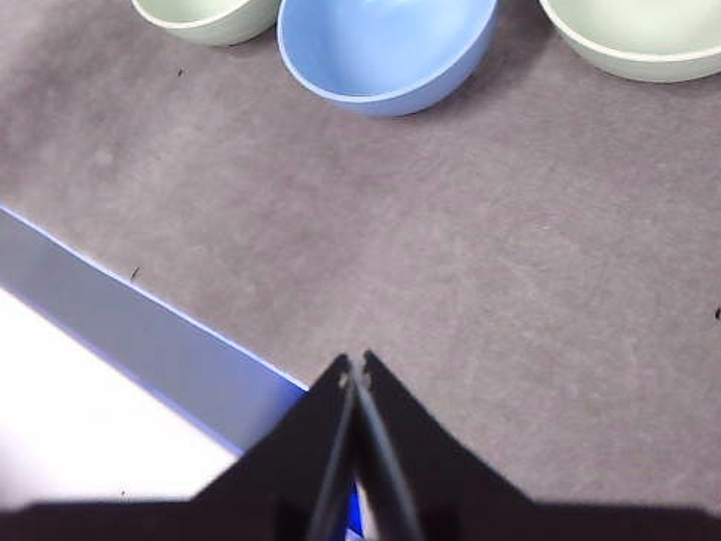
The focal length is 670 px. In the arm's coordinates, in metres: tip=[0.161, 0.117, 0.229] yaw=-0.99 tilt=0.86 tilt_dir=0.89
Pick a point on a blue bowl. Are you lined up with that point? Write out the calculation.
Blue bowl: at (390, 9)
Going straight down, the gripper lands at: (502, 481)
Offset right in the picture ~ -0.048 m
Offset up in the picture ~ 0.296 m
Picture right, in the arm's axes = (cos(yaw), sin(yaw)) = (cos(-0.99), sin(-0.99)) = (0.549, -0.836)
Picture up, in the arm's axes = (-sin(yaw), cos(yaw)) = (0.836, 0.549)
Move = offset right * picture right + offset up * picture up = -0.048 * (0.549, -0.836) + 0.296 * (0.836, 0.549) = (0.221, 0.203) m
New position = tip + move = (0.161, 0.117) + (0.221, 0.203) = (0.382, 0.320) m
Distance to move = sqrt(0.221**2 + 0.203**2) = 0.300 m
Lined up (within 0.02 m)? 0.300 >= 0.02, so no
